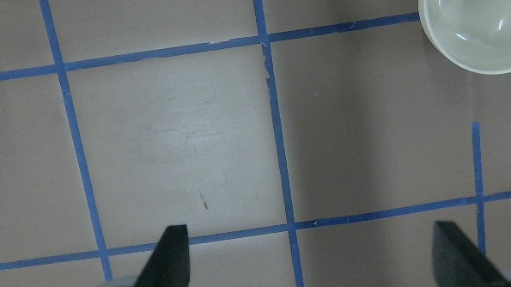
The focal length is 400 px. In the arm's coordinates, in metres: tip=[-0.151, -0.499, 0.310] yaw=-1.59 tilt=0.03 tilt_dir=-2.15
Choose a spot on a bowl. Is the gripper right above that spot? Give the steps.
Bowl: pixel (483, 17)
Going straight down, the gripper lands at: (282, 102)
Offset right in the image ≈ 0.236 m
Offset up in the image ≈ 0.094 m
Image right, in the arm's axes = (cos(yaw), sin(yaw)) = (cos(-1.59), sin(-1.59)) = (-0.019, -1.000)
Image up, in the arm's axes = (-sin(yaw), cos(yaw)) = (1.000, -0.019)
Move = offset right · image right + offset up · image up = 0.236 · (-0.019, -1.000) + 0.094 · (1.000, -0.019) = (0.090, -0.238) m
Target = tip + move = (-0.151, -0.499) + (0.090, -0.238) = (-0.061, -0.737) m
Length of the move = √(0.090² + (-0.238)²) = 0.254 m
Lined up (within 0.02 m)? 0.254 ≥ 0.02, so no
